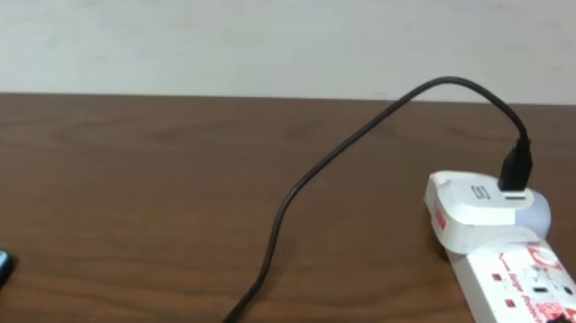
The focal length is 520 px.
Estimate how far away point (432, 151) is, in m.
0.501
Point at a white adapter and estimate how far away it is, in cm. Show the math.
Pixel: (489, 221)
Opposite edges: (469, 305), (561, 264)
Apparent span = sqrt((561 - 469)^2 + (305 - 264)^2) = 101 px
True span: about 6.5 cm
Distance = focal length * true span / apparent span = 520 * 6.5 / 101 = 33.5 cm
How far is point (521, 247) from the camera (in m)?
0.335
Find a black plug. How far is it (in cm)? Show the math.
Pixel: (517, 164)
Opposite edges: (509, 191), (525, 138)
Apparent span = sqrt((525 - 509)^2 + (191 - 138)^2) = 55 px
True span: about 3.7 cm
Distance = focal length * true span / apparent span = 520 * 3.7 / 55 = 35.0 cm
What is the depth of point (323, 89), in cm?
59.7
